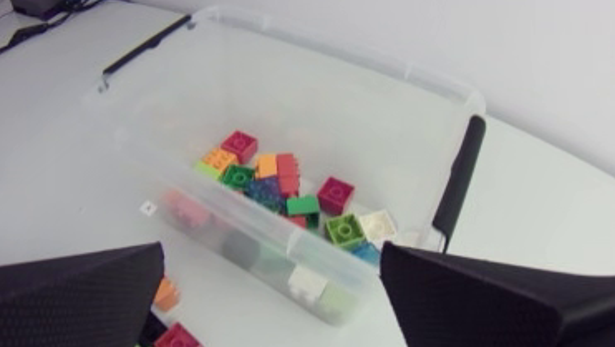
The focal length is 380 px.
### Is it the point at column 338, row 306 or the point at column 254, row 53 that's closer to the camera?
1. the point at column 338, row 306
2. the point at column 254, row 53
1

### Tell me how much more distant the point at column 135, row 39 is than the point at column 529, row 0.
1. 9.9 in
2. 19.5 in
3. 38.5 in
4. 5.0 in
1

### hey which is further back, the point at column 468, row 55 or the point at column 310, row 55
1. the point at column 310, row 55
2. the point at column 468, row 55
2

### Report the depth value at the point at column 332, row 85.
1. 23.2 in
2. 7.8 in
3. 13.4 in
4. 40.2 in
3

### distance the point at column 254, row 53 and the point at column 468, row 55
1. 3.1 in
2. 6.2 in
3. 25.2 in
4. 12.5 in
4

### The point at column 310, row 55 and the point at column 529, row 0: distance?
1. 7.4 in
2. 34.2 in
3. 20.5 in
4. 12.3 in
4

